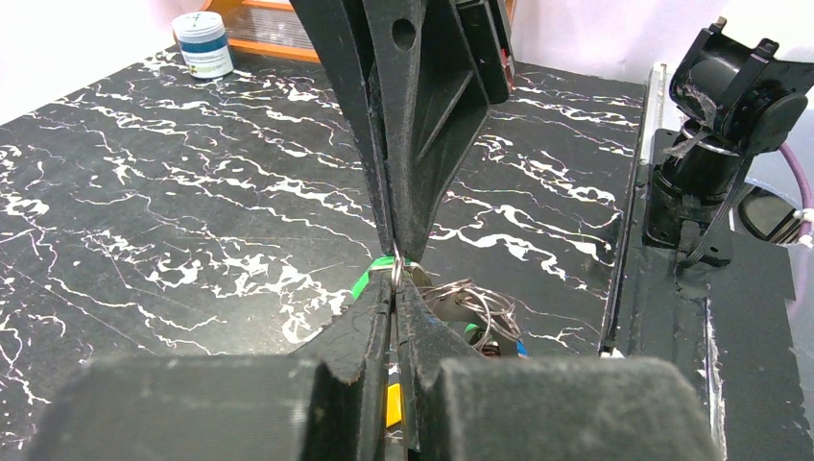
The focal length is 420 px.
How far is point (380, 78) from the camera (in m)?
0.14
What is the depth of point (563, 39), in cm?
63.5
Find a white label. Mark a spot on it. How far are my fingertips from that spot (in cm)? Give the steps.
Where the fingertips would meet: pixel (392, 284), depth ≈ 14.9 cm
White label: pixel (210, 64), depth ≈ 57.3 cm
Forward = object depth − fingertip depth = 57.3 − 14.9 = 42.4 cm
Right of the fingertips ≈ -26.0 cm
Down from the fingertips ≈ -25.4 cm
Total distance = √(forward² + right² + down²) = √(42.4² + (-26.0)² + (-25.4)²) = 55.8 cm
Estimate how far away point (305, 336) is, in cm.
30.3
